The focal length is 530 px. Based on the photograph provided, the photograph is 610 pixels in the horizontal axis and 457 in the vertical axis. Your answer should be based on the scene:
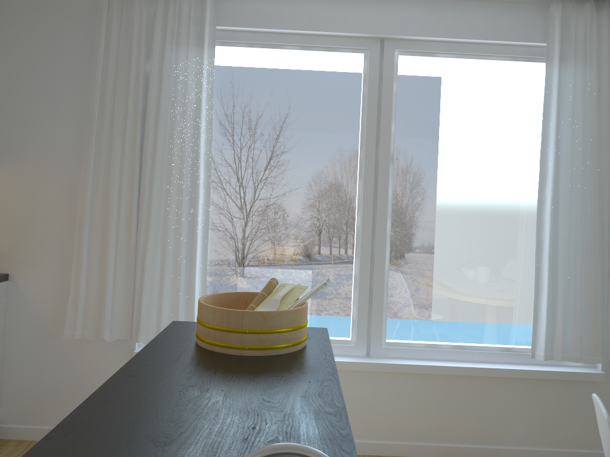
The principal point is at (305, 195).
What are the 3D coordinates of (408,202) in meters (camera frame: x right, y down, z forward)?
(0.63, 0.04, 3.20)

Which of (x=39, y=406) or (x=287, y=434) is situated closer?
(x=287, y=434)

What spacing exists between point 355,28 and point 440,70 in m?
0.58

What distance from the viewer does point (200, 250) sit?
3.03 m

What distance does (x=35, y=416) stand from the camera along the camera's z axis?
305cm

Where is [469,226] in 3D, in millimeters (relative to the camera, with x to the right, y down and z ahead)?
(999, 189, 3199)

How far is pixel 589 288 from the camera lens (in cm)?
299

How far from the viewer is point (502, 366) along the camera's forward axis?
121 inches

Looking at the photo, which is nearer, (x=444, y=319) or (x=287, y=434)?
(x=287, y=434)

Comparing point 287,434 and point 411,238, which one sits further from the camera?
point 411,238

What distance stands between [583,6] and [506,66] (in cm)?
53

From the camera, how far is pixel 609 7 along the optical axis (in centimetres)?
312

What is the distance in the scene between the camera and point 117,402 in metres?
1.20

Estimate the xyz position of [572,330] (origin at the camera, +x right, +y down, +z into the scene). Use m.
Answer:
(1.52, 0.77, 2.99)

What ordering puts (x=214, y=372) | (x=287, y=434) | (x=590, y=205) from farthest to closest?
1. (x=590, y=205)
2. (x=214, y=372)
3. (x=287, y=434)

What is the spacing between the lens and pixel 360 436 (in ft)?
10.1

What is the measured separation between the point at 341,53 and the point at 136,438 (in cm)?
263

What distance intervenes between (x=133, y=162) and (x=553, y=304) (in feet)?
8.37

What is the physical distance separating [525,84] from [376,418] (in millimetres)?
2194

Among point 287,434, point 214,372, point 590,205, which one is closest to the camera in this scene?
point 287,434

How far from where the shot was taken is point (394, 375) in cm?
308

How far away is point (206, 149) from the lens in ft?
10.1

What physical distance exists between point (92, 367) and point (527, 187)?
2.80 meters
